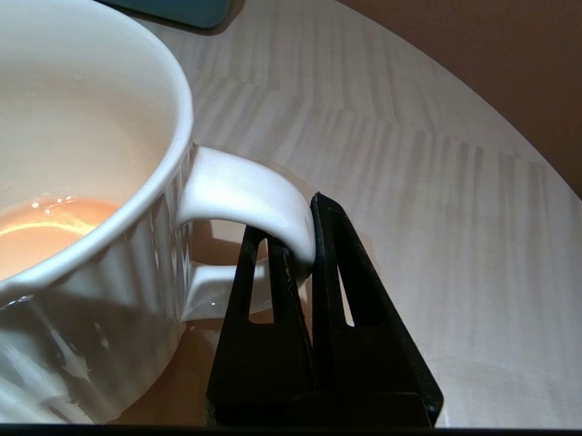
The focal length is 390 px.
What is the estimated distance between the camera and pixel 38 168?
0.136 metres

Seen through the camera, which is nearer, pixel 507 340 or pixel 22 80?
pixel 22 80

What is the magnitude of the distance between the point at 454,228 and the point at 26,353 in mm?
202

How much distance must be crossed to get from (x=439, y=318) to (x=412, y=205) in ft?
0.206

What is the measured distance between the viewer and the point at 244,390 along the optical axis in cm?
6.8

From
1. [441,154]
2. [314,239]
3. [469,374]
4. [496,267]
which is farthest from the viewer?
[441,154]

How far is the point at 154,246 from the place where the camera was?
7.8 cm

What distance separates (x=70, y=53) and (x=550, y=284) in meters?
0.237

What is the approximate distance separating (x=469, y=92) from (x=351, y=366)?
0.903 feet

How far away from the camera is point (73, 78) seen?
0.112m

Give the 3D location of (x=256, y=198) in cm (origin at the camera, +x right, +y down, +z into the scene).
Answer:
(-0.9, -0.5, 9.6)

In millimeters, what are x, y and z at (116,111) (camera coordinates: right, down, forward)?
(-54, -33, 118)

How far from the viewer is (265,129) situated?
220 millimetres

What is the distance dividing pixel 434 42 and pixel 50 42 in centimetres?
32.3

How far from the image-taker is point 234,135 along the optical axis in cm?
21.1

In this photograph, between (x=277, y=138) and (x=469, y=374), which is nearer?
(x=469, y=374)

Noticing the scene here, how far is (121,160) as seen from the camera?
133 millimetres

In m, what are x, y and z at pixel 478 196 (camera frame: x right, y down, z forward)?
(0.108, -0.013, 0.234)

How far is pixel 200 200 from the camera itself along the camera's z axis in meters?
0.089

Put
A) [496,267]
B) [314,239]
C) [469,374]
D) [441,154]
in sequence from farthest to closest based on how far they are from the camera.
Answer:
[441,154] → [496,267] → [469,374] → [314,239]

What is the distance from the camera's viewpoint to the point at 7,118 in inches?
4.72

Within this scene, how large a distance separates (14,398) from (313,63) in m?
0.244

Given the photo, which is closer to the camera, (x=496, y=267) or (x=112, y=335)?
(x=112, y=335)
